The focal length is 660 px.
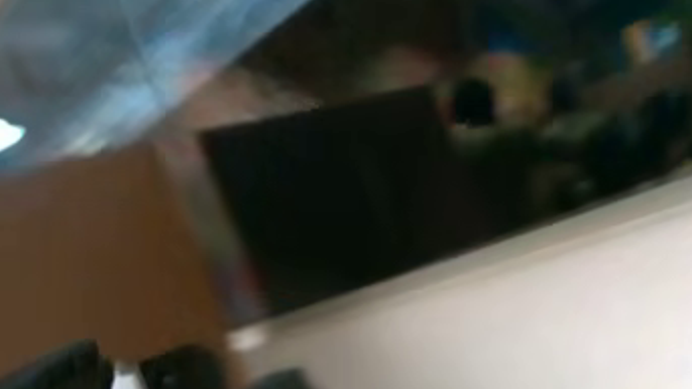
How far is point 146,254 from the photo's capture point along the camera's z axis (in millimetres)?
892

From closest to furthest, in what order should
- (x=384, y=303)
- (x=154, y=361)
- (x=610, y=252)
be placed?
(x=154, y=361)
(x=610, y=252)
(x=384, y=303)

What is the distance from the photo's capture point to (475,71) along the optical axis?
7.322 ft

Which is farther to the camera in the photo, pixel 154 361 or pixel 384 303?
pixel 384 303

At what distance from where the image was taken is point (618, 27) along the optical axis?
194.7 centimetres

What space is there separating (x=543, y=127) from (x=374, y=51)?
2.252 feet

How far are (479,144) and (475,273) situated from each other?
4.676 feet

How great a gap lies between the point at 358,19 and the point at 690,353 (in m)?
1.95

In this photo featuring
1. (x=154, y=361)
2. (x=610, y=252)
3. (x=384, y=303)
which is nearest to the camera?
(x=154, y=361)

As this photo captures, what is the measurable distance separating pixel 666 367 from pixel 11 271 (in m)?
0.74

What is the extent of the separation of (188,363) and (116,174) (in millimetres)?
486

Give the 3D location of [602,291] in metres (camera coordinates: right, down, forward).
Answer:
(0.295, 0.111, 0.736)

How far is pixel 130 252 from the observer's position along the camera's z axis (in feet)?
2.89

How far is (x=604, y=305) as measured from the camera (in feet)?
2.41

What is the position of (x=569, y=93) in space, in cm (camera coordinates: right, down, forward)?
(73.1, -32.7, 205.1)

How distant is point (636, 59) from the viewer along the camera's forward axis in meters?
1.92

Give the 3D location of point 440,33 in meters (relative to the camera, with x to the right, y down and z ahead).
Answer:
(0.343, -0.580, 2.295)

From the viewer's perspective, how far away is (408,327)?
0.95 m

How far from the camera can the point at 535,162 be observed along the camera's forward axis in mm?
2128

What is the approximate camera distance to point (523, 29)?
83.47 inches

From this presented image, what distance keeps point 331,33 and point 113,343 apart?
1.79m
